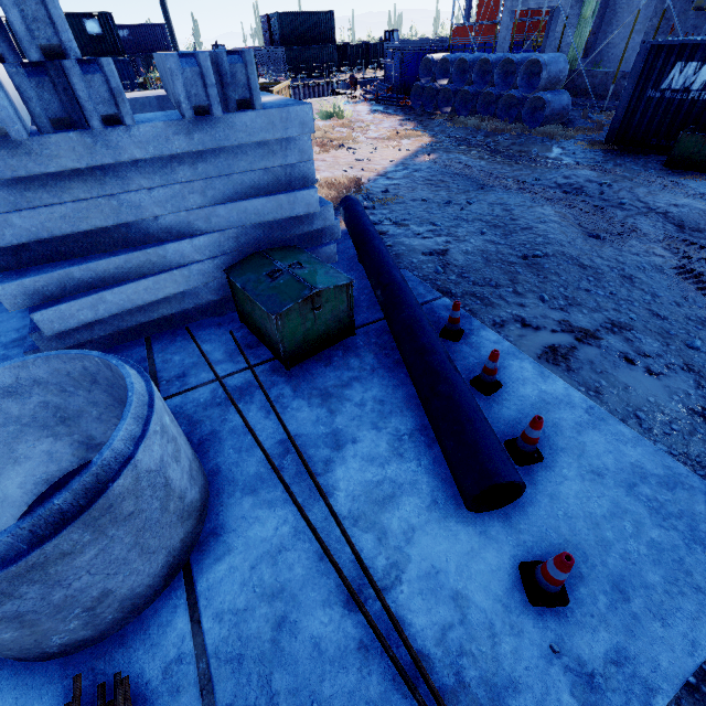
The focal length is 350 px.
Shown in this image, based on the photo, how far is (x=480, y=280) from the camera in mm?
5641

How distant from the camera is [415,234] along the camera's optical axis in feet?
22.5

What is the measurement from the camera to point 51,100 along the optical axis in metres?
3.20

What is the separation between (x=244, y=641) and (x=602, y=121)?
17.9 meters

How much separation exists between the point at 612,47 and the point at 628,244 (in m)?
24.1

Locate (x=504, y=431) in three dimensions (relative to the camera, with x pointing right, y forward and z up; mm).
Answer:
(1486, 3459, -773)

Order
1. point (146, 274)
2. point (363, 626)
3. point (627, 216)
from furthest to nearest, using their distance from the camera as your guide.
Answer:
point (627, 216), point (146, 274), point (363, 626)

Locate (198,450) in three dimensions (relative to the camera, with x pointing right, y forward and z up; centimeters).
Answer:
(-151, 344, -95)

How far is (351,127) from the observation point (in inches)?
642

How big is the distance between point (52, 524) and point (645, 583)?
3.70 m

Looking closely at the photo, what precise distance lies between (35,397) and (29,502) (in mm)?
1007

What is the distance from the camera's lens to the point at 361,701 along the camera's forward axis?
2092 mm

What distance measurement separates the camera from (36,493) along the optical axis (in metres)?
3.09

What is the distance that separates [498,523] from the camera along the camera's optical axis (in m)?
2.82

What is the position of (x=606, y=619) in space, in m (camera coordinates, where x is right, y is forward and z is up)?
(1.67, 2.33, -1.76)

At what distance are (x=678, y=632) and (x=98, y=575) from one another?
11.8 ft

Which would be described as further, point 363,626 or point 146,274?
point 146,274

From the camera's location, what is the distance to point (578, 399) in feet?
12.2

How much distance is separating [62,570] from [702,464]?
479 centimetres

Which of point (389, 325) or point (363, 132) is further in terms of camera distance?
point (363, 132)

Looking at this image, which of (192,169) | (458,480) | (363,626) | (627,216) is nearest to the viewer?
(363,626)

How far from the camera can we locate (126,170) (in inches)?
146

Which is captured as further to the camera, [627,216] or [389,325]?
[627,216]
